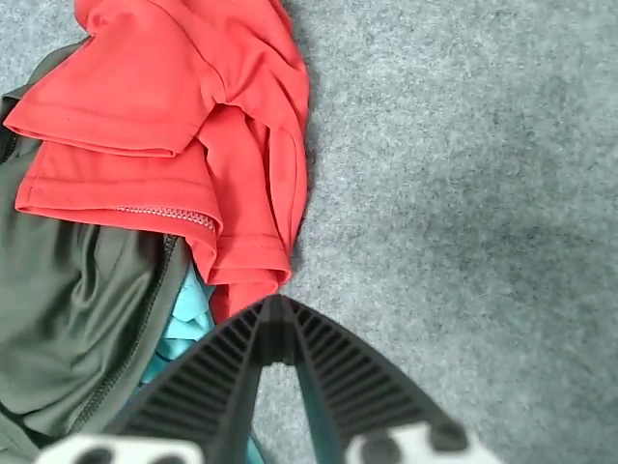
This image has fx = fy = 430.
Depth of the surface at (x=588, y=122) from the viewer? I'd estimate 22.7 centimeters.
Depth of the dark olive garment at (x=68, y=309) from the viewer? I'd estimate 22.8 centimeters.
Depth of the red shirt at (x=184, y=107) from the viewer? I'd estimate 23.1 centimeters.
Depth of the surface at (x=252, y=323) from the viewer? I'd estimate 11.7 centimeters.
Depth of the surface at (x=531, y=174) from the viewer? I'd estimate 23.0 centimeters.
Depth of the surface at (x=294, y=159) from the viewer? I'd estimate 23.3 centimeters.
